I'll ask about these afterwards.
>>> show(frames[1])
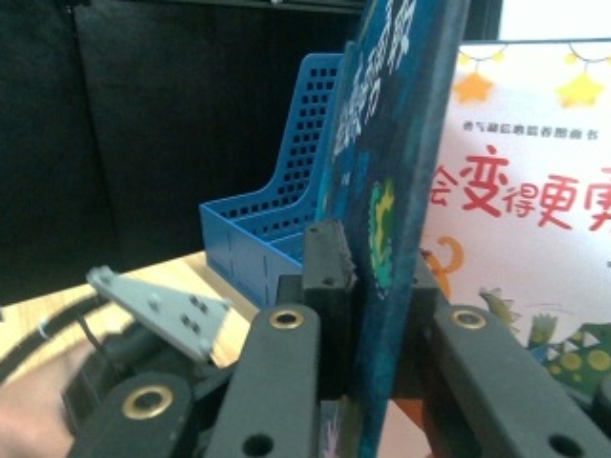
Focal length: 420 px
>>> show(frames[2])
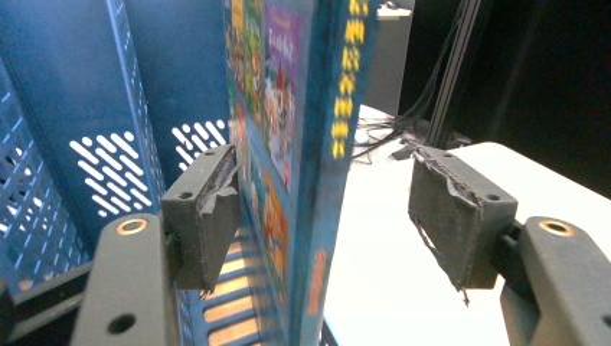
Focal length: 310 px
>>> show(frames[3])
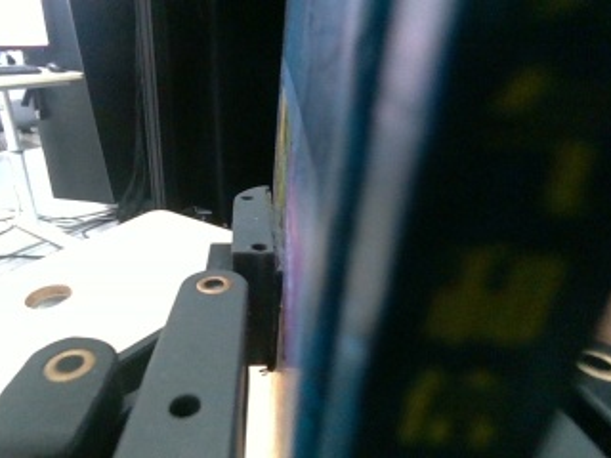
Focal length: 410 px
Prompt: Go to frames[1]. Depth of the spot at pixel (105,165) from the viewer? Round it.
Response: Approx. 1.3 m.

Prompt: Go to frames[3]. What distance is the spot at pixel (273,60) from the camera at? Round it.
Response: Approx. 1.5 m.

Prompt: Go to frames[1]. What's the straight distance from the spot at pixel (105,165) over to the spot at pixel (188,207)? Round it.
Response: Approx. 0.3 m.

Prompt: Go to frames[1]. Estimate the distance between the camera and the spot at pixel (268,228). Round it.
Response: Approx. 0.6 m.

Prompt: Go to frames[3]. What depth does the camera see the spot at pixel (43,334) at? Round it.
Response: Approx. 0.4 m.

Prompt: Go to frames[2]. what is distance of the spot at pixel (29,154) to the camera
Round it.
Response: Approx. 0.2 m.

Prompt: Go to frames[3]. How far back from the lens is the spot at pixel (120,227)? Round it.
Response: Approx. 0.6 m.

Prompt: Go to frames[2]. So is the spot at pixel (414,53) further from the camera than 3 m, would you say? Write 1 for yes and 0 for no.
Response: 0

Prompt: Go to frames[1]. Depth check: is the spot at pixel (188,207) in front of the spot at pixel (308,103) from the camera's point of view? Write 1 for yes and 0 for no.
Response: 0

